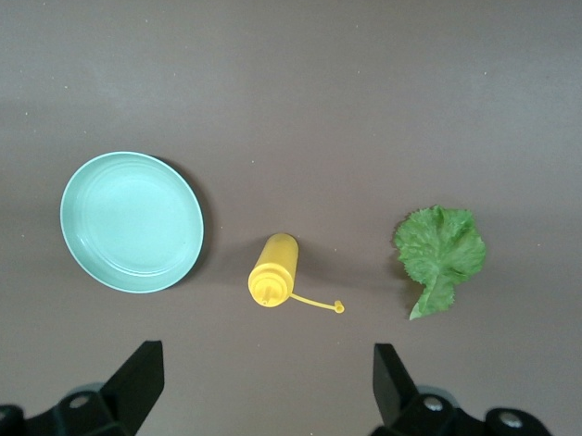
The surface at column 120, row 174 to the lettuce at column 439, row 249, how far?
The estimated distance from the lettuce at column 439, row 249 to the surface at column 120, row 174 is 447 millimetres.
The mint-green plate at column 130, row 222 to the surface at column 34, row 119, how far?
The estimated distance from the surface at column 34, row 119 to the mint-green plate at column 130, row 222 is 187 millimetres.
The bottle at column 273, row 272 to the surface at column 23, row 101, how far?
The estimated distance from the surface at column 23, row 101 to the bottle at column 273, row 272 is 422 millimetres.
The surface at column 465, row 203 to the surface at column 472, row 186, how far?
The estimated distance from the surface at column 472, row 186 to the surface at column 465, row 203 is 24 millimetres.
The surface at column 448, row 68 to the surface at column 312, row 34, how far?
The estimated distance from the surface at column 312, row 34 to the surface at column 448, row 68 is 175 millimetres.
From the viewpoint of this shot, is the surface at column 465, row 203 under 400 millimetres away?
No.
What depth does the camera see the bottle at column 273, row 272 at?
In this image, the depth of the bottle at column 273, row 272 is roughly 367 millimetres.
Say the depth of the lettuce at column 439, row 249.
The lettuce at column 439, row 249 has a depth from the camera of 486 millimetres.
